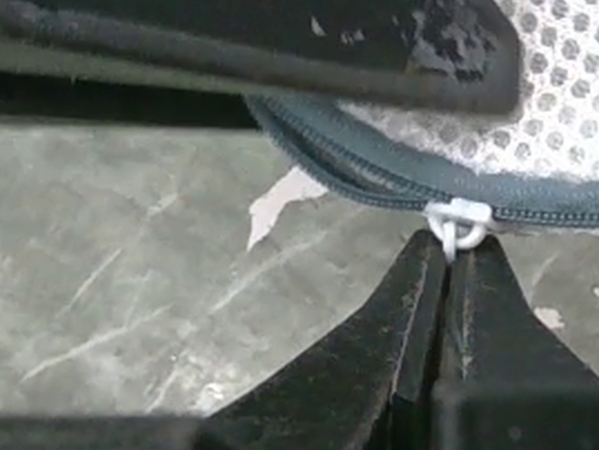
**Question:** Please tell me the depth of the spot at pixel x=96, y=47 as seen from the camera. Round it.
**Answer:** 11cm

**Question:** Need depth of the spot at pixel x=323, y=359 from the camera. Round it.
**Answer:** 10cm

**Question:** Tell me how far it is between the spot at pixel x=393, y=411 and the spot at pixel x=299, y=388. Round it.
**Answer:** 1cm

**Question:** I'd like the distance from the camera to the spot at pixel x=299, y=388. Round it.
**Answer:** 9cm

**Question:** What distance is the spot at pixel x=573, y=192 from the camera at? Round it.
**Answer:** 12cm

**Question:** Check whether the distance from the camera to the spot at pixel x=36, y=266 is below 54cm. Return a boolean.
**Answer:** true

